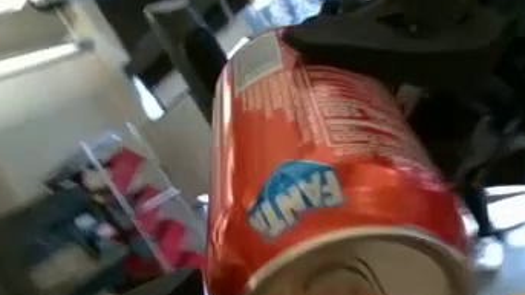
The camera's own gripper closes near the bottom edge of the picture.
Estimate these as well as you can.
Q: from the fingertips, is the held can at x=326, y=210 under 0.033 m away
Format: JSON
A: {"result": true}
